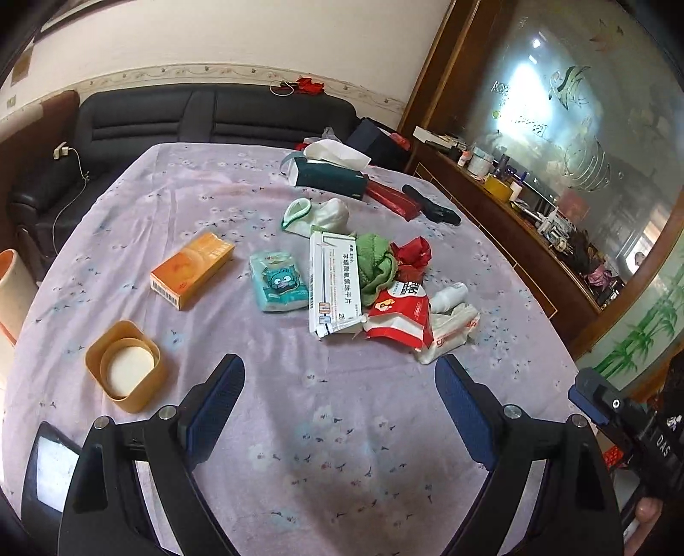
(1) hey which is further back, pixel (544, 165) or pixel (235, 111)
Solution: pixel (235, 111)
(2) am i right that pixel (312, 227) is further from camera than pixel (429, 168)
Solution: no
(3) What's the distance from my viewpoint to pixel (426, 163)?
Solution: 114.9 cm
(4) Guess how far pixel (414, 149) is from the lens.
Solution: 127.5 cm
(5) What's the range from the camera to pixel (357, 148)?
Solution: 125.0 cm
